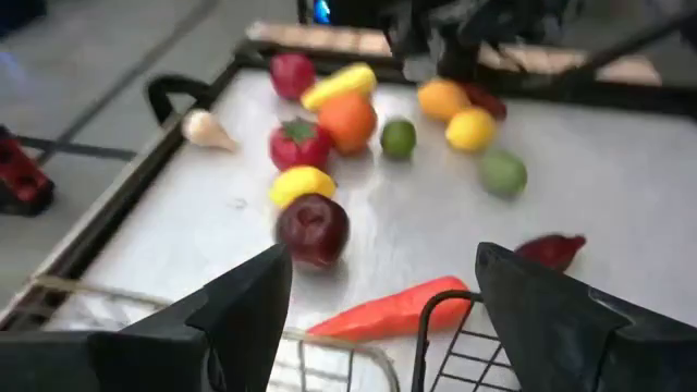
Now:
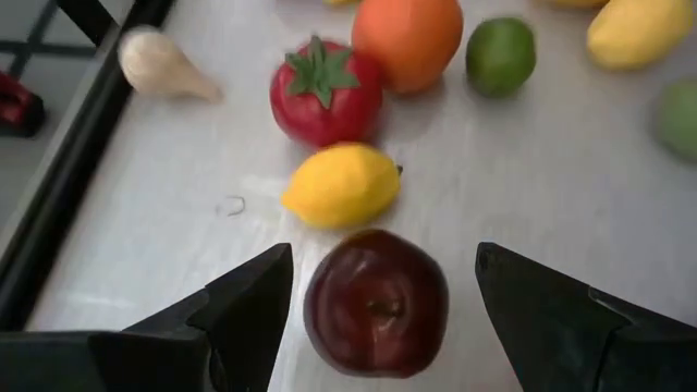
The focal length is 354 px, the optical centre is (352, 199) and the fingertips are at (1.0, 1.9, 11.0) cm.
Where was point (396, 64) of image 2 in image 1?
[340, 135]
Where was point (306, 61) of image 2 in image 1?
[291, 125]
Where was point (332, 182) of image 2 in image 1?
[296, 182]
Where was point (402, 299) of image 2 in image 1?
[324, 215]
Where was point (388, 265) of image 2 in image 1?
[318, 201]
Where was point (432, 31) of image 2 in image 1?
[359, 120]
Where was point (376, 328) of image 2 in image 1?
[308, 227]
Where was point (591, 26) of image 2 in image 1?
[447, 128]
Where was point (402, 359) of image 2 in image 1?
[321, 242]
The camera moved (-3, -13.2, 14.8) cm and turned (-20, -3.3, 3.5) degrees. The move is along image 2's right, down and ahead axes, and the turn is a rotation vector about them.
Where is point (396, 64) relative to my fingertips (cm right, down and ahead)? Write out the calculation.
In image 1: (340, 135)
Lens distortion: small
Without the rotation = (340, 135) rotated by (20, 3.3, -3.5) degrees = (352, -7)
Shift in y = -7 - 64 = -71 px
Pixels from centre = -7 - 199 = -206 px
Depth = (focal length * move down - pixels from centre * move ahead) / shift = (354 * (-13.2) - (-206) * 14.8) / (-71) = (-4672.8 - (-3048.8)) / (-71) = -1624 / (-71) = 22.9 cm
Right of the camera = (x - centre x) * depth / focal length = (396 - 352) * 22.9 / 354 = 2.8 cm
Down from the camera = (y - centre y) * depth / focal length = (64 - 199) * 22.9 / 354 = -8.7 cm
Offset = (right, down, depth) - fingertips = (2.8, -8.7, 22.9) - (1.0, 1.9, 11.0) = (1.8, -10.6, 11.9) cm
Between the fingers? no
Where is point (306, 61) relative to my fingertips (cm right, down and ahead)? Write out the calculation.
In image 1: (291, 125)
Lens distortion: small
Without the rotation = (291, 125) rotated by (20, 3.3, -3.5) degrees = (295, -15)
Shift in y = -15 - 61 = -76 px
Pixels from centre = -15 - 199 = -214 px
Depth = (focal length * move down - pixels from centre * move ahead) / shift = (354 * (-13.2) - (-214) * 14.8) / (-76) = (-4672.8 - (-3167.2)) / (-76) = -1505.6 / (-76) = 19.8 cm
Right of the camera = (x - centre x) * depth / focal length = (306 - 352) * 19.8 / 354 = -2.6 cm
Down from the camera = (y - centre y) * depth / focal length = (61 - 199) * 19.8 / 354 = -7.7 cm
Offset = (right, down, depth) - fingertips = (-2.6, -7.7, 19.8) - (1.0, 1.9, 11.0) = (-3.6, -9.6, 8.8) cm
Between the fingers? no
